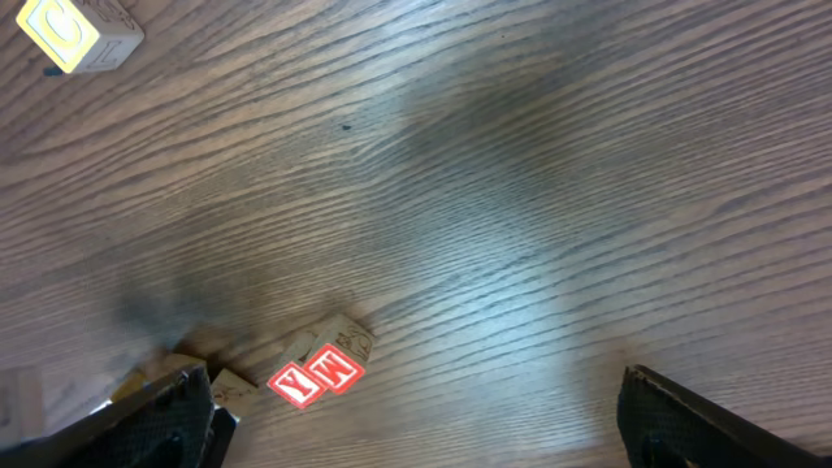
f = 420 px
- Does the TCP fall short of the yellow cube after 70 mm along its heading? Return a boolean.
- true
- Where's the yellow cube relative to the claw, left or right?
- left
